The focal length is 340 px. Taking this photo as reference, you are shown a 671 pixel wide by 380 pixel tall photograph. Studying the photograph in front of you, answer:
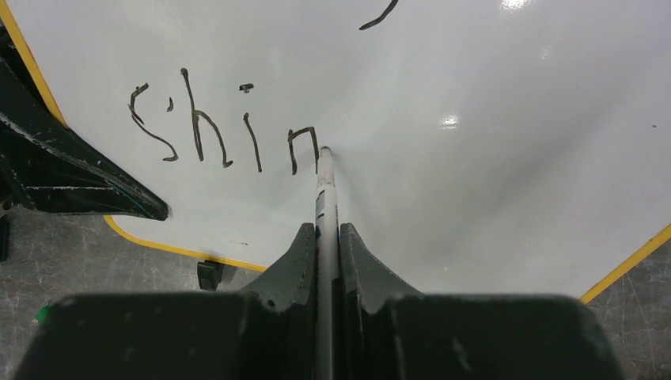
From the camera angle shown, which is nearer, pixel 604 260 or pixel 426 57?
pixel 426 57

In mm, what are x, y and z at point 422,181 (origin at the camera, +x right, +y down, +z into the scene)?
(48, -5, 184)

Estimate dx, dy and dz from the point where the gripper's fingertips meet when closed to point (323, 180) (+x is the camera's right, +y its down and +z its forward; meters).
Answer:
(-0.004, -0.022, 0.009)

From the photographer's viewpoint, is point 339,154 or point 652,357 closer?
point 339,154

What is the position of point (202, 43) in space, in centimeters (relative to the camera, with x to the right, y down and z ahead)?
(-5.9, -6.7, 15.3)

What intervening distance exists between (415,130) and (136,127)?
0.154 metres

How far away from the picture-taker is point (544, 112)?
0.495ft

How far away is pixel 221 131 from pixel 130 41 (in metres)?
0.057

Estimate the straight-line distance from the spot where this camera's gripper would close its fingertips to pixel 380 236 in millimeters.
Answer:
75

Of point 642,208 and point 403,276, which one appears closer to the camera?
point 642,208

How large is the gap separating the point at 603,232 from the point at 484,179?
0.261 ft

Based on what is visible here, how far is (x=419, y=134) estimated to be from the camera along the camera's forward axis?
16.4cm

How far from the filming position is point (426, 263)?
23.4 cm

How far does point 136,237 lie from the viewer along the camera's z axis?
266mm

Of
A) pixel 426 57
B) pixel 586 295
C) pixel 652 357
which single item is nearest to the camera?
pixel 426 57

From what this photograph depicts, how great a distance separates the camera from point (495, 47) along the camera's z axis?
0.134 metres

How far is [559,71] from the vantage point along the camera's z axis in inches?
5.43

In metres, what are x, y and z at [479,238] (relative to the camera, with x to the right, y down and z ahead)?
(0.091, 0.029, 0.213)

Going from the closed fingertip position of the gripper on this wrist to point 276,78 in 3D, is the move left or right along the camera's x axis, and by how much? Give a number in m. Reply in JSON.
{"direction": "left", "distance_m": 0.025}

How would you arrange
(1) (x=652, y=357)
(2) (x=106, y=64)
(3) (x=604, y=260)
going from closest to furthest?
1. (2) (x=106, y=64)
2. (3) (x=604, y=260)
3. (1) (x=652, y=357)

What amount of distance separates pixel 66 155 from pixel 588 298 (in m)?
0.338

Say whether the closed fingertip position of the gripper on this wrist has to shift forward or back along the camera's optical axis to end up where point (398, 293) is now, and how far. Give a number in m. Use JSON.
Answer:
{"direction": "back", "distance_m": 0.074}

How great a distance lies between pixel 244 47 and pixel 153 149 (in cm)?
9.3

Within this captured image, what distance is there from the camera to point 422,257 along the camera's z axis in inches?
9.04

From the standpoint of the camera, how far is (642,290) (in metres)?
0.296

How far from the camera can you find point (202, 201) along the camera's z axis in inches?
8.90

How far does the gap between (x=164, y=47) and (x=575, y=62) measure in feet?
0.581
